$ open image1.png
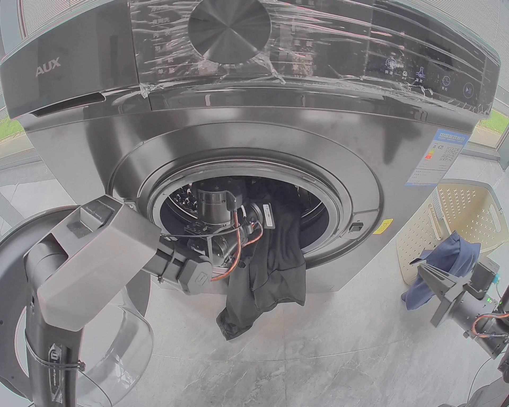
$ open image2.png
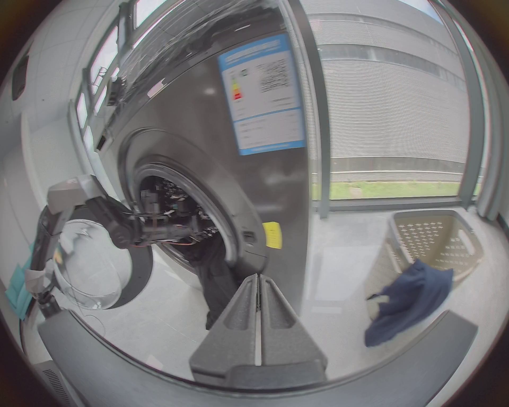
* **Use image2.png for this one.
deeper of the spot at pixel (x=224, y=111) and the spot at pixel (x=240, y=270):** The spot at pixel (x=240, y=270)
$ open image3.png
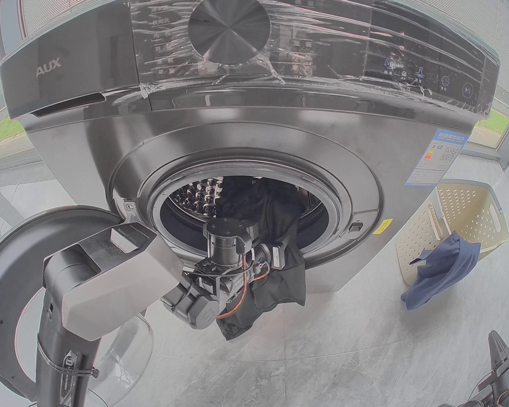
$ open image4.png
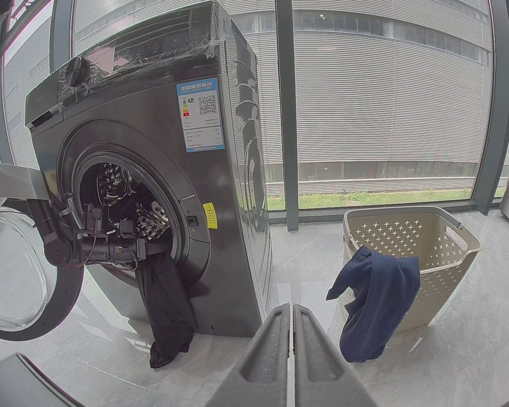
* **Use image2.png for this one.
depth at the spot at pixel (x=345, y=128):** 68.6 centimetres
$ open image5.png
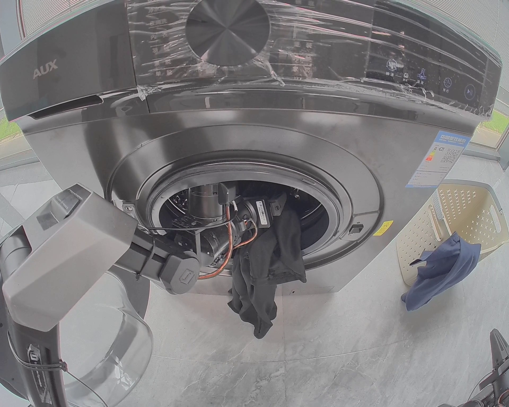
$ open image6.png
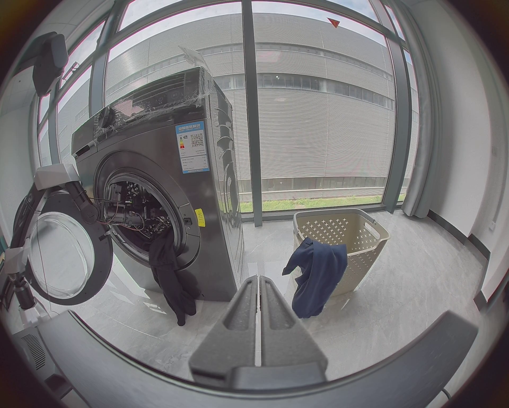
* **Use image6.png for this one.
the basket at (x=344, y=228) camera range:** 66.0 centimetres
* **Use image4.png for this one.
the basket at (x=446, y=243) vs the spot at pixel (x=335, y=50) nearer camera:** The basket at (x=446, y=243)
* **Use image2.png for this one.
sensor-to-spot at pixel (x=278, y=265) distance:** 25.4 centimetres
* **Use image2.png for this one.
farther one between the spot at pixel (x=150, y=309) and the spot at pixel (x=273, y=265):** The spot at pixel (x=150, y=309)
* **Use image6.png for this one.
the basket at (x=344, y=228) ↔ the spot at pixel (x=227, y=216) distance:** 61.8 centimetres
